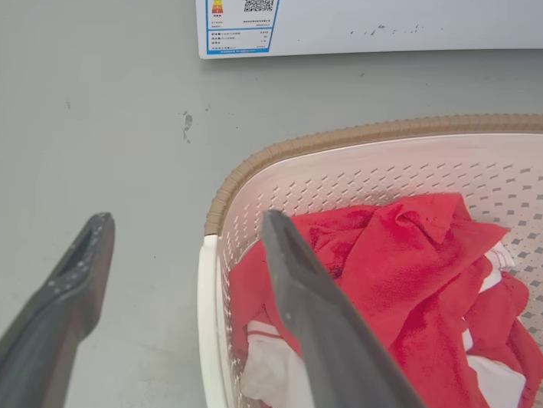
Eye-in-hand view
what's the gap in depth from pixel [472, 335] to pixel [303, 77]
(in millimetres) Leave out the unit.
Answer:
153
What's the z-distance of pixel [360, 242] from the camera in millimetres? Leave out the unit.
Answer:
312
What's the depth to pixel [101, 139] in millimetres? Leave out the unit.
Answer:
434
